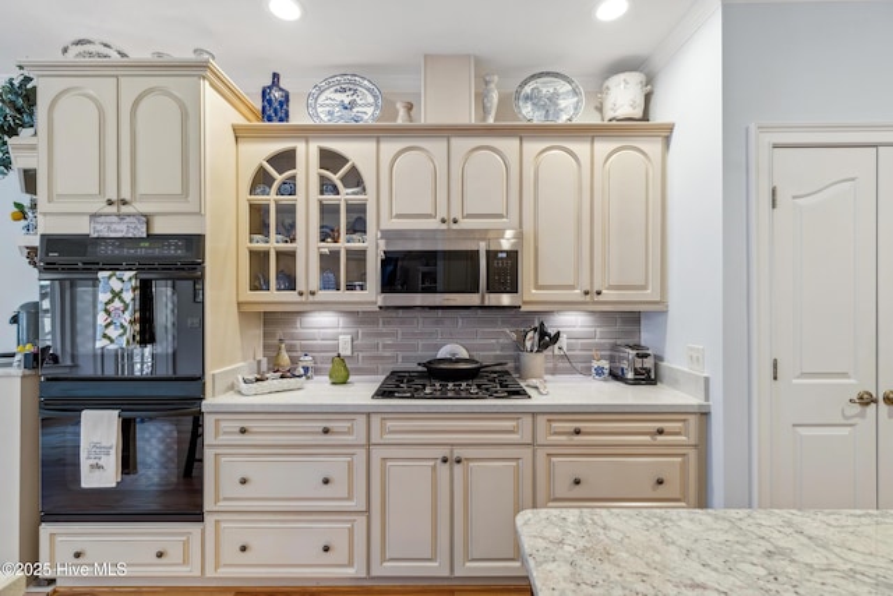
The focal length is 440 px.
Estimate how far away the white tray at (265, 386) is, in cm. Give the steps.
Opposite edges: (234, 385), (304, 386)
Physical size ≈ 36.5 cm
Size in the image = √((304 - 234)² + (386 - 385)²) = 70 px
Depth = focal length · physical size / size in the image = 440 · 36.5 / 70 = 229.4 cm
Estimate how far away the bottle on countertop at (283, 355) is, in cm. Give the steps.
Opposite edges: (283, 339), (279, 371)
Physical size ≈ 20.1 cm
Size in the image = √((283 - 279)² + (371 - 339)²) = 32 px
Depth = focal length · physical size / size in the image = 440 · 20.1 / 32 = 276.4 cm
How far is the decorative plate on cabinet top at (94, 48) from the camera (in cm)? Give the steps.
Opposite edges: (60, 52), (126, 52)
Physical size ≈ 33.8 cm
Size in the image = 126 - 60 = 66 px
Depth = focal length · physical size / size in the image = 440 · 33.8 / 66 = 225.3 cm
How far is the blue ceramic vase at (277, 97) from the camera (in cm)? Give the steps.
Opposite edges: (275, 71), (275, 122)
Physical size ≈ 29.7 cm
Size in the image = 122 - 71 = 51 px
Depth = focal length · physical size / size in the image = 440 · 29.7 / 51 = 256.2 cm
